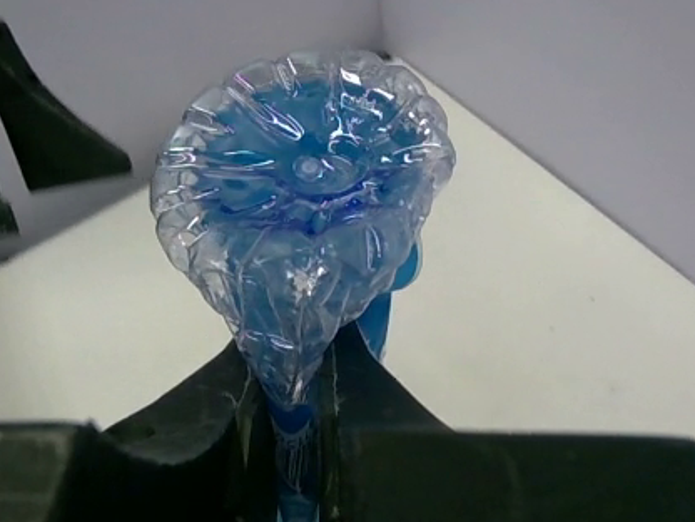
[request] Find the distance between point x=266, y=251 and point x=575, y=245. In inches, please. Tell me briefly.
[reply] The straight-line distance between point x=266, y=251 and point x=575, y=245 is 26.6 inches.
[request] Work out which of point x=428, y=174 and point x=603, y=102 is closer to the camera. Tell me briefly.
[reply] Of point x=428, y=174 and point x=603, y=102, the shallower in depth is point x=428, y=174.
[request] Tell me by how much point x=266, y=251 is farther from the camera than point x=0, y=435. In inches, please. Tell me briefly.
[reply] The camera's distance to point x=266, y=251 is greater than its distance to point x=0, y=435 by 2.7 inches.
[request] How much distance separates the camera from point x=575, y=245? In inches, please. Tell me briefly.
[reply] The range from the camera to point x=575, y=245 is 28.5 inches.
